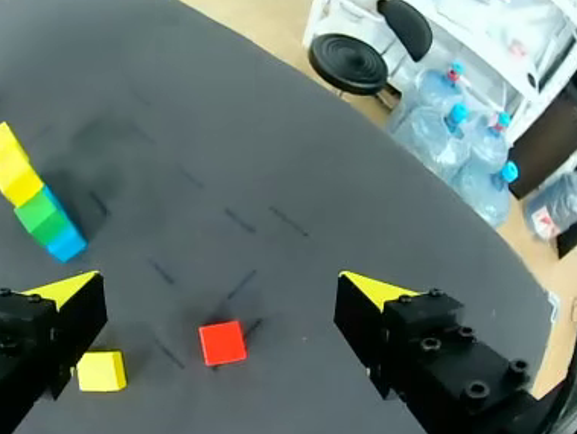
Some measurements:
Depth estimate for the spot at pixel column 472, row 322, please. Give it in centimetres.
=> approx. 31.5 centimetres
Which of the two, the spot at pixel column 300, row 131 or the spot at pixel column 153, row 148, is further from the camera?
=> the spot at pixel column 300, row 131
What depth does the camera see the spot at pixel column 248, row 73 at? Give it in centimetres.
=> approx. 37.8 centimetres
